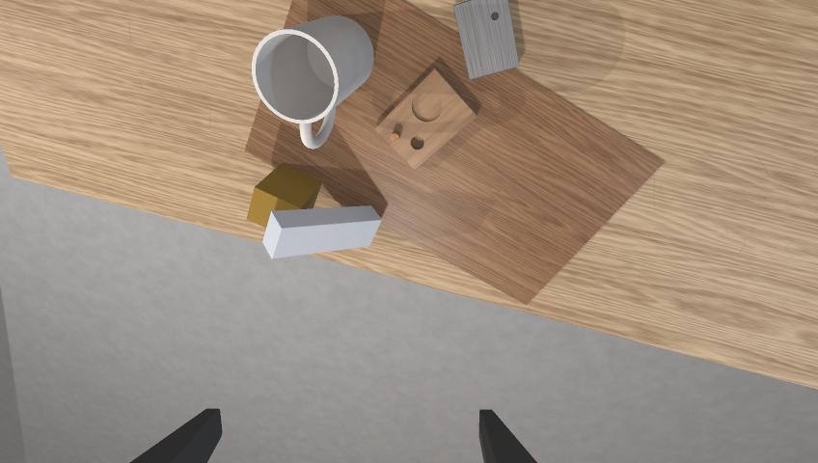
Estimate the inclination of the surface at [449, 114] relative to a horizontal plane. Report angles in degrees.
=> 0
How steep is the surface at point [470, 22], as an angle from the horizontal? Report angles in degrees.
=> 0
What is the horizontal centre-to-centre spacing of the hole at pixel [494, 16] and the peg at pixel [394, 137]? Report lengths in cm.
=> 13.9
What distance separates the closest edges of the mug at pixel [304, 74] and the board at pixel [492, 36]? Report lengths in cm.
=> 8.2
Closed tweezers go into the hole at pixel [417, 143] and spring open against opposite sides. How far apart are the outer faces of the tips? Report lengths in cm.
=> 1.4
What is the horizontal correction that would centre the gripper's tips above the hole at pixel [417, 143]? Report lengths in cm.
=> 3.0
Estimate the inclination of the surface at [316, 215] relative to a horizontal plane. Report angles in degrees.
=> 90
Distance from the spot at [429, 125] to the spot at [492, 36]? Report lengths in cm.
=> 9.8
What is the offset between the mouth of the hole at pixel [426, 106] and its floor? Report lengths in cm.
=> 0.3
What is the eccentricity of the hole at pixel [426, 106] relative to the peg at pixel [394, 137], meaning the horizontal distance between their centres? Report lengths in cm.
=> 4.2
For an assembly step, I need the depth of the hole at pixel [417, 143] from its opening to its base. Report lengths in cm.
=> 0.9
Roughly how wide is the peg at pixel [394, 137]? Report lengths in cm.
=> 0.9
